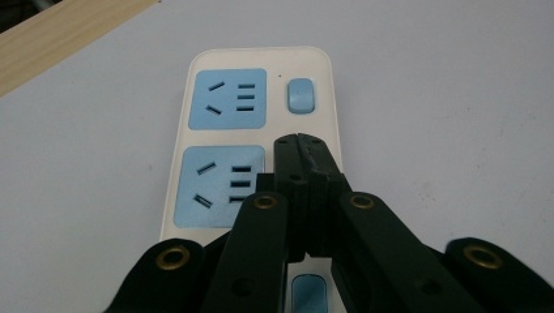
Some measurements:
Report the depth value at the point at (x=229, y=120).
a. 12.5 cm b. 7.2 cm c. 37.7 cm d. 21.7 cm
a
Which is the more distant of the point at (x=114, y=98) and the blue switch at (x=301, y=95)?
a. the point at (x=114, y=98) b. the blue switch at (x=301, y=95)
a
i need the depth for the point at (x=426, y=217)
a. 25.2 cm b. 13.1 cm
b
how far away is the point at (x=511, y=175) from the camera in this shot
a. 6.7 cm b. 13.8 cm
b
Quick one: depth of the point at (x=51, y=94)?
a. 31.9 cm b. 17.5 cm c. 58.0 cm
b
